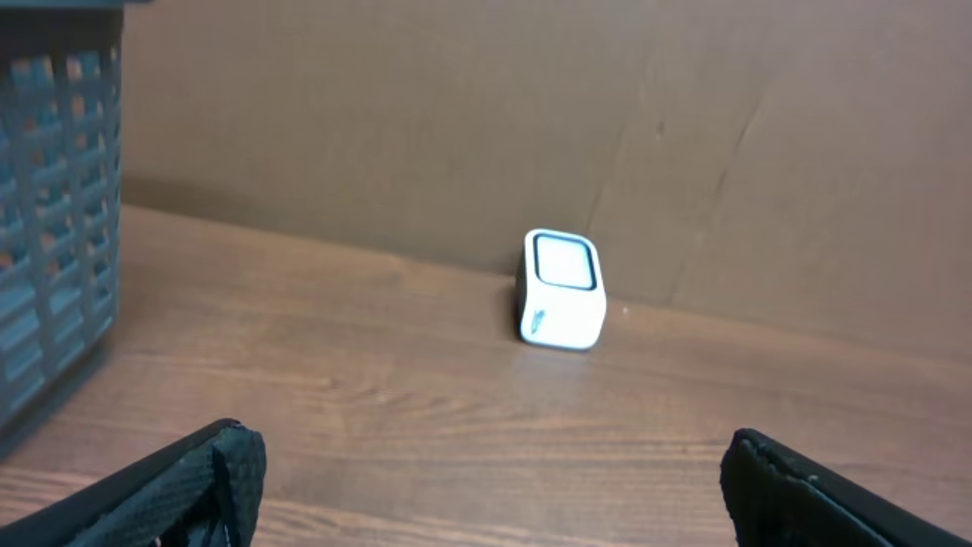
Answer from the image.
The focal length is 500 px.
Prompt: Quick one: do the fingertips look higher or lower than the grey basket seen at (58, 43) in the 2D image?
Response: Lower.

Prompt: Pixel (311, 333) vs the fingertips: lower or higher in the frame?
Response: Higher.

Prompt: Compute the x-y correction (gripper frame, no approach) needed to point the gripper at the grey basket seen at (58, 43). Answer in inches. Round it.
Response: 9 inches left, 3 inches up.

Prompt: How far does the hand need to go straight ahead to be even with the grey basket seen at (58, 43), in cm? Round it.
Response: 21 centimetres.

